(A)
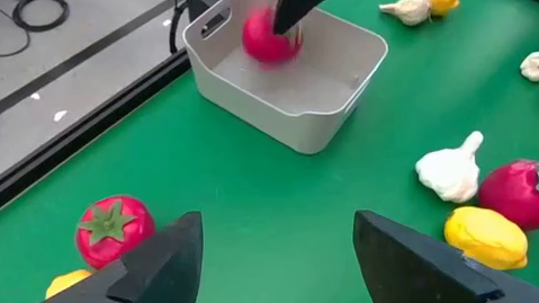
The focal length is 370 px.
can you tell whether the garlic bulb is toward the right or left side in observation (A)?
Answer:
right
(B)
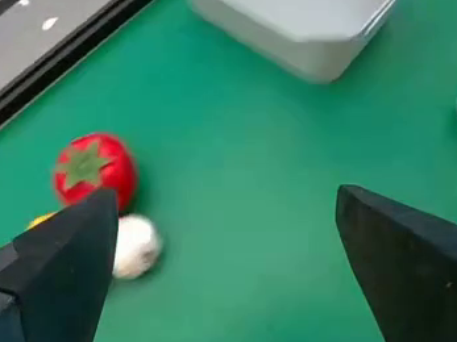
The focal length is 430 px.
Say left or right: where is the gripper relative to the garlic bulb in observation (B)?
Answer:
right
